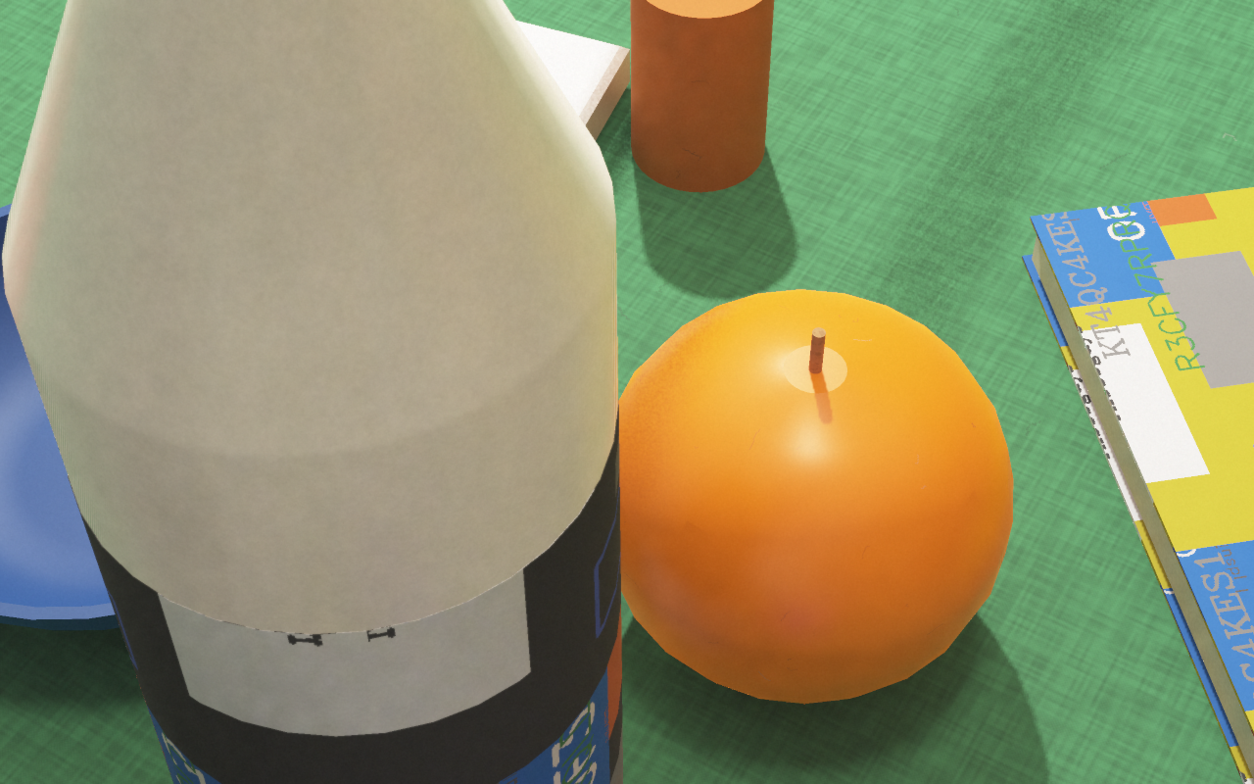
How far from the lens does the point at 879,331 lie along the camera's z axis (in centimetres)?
39.1

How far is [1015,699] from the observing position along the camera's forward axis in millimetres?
424

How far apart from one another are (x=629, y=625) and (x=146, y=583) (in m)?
0.188

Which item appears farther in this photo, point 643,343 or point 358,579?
point 643,343

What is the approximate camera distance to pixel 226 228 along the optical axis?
217mm

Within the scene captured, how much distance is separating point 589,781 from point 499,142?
0.130 meters

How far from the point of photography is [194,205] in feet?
0.711

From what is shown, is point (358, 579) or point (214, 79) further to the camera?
point (358, 579)

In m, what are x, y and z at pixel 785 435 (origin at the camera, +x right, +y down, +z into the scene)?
(0.029, 0.008, 0.374)

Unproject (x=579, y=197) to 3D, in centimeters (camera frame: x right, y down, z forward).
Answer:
(-0.6, -2.3, 24.3)

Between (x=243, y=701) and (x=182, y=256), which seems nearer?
(x=182, y=256)

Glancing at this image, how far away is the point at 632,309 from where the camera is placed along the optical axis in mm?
497

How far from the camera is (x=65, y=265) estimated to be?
0.754 feet

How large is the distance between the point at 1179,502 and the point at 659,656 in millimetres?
117

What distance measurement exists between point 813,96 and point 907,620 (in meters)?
0.207

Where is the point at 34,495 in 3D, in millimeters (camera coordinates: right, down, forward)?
(-133, 23, 455)

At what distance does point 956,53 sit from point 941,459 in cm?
21.2

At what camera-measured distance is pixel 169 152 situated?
0.705ft

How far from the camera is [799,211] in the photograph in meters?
0.519

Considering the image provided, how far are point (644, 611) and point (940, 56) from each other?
226 mm

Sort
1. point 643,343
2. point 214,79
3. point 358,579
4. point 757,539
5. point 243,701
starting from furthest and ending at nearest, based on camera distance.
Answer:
point 643,343, point 757,539, point 243,701, point 358,579, point 214,79

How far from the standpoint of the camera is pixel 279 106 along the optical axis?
0.211 metres

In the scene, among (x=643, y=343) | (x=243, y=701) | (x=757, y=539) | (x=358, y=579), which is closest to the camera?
(x=358, y=579)
